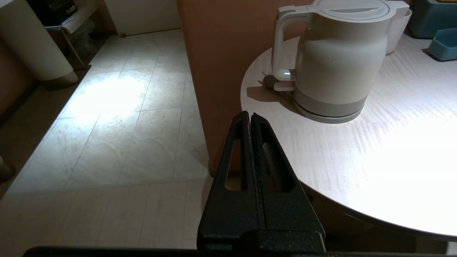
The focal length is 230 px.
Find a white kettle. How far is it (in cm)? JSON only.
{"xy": [339, 61], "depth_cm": 35.8}
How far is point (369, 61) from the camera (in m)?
0.355
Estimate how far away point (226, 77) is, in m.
0.810
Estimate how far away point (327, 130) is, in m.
0.425
